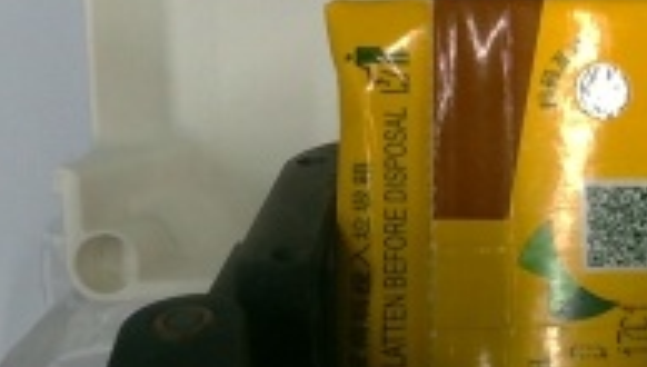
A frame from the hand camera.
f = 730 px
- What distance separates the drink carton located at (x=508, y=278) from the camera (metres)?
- 0.08 meters
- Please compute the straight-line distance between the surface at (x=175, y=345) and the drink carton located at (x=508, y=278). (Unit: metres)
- 0.04 meters
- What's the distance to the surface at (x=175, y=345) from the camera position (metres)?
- 0.07 meters
